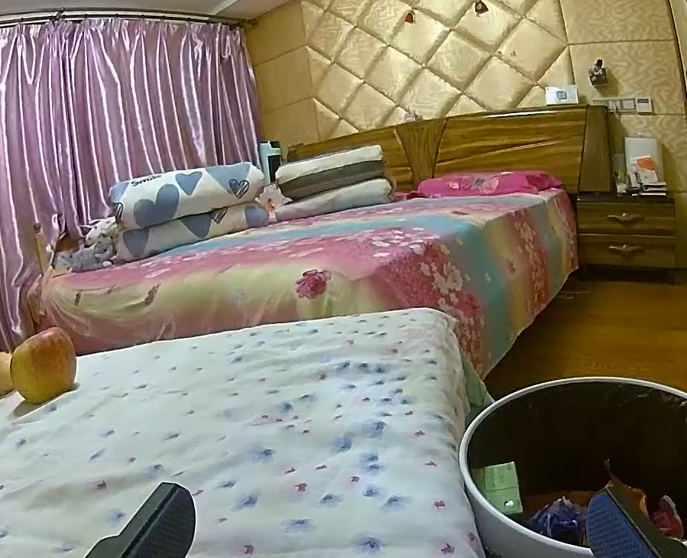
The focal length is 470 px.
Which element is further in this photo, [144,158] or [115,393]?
[144,158]

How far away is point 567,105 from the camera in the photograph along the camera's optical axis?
87.51 inches

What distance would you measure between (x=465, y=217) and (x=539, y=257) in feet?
1.25

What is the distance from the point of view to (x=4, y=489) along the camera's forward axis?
279 mm

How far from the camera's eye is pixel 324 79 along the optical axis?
322.0cm

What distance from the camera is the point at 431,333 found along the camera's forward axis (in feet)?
1.48

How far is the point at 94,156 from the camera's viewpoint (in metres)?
2.54

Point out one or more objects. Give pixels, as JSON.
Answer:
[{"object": "bin", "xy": [596, 479]}]

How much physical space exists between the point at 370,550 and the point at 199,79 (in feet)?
11.62

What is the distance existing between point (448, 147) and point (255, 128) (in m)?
1.66

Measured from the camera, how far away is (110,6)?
2475 mm

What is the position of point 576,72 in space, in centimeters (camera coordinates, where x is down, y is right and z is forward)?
(-120.8, 124.8, 223.6)

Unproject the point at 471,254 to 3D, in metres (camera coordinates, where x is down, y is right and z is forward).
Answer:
(-0.062, 0.296, 1.081)

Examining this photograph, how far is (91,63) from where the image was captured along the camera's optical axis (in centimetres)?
246.8

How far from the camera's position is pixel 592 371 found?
125.2cm

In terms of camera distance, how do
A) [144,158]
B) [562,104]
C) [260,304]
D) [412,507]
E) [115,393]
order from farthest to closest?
[144,158], [562,104], [260,304], [115,393], [412,507]

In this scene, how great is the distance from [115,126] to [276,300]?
2425mm

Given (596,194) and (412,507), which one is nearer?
(412,507)
